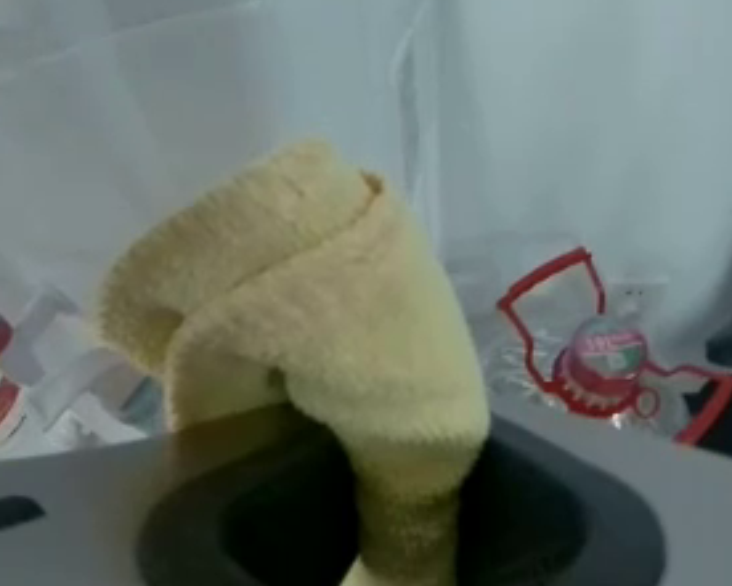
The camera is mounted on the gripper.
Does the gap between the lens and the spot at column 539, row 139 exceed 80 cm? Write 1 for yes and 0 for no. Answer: 0
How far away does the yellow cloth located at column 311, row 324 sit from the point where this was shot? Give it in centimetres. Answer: 7.7 cm.
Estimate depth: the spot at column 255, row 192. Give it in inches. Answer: 2.9 in.
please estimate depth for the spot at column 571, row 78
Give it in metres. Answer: 0.282 m.
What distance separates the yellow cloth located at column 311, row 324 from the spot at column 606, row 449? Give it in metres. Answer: 0.063 m.
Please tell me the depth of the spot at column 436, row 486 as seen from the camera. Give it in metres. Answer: 0.088 m.
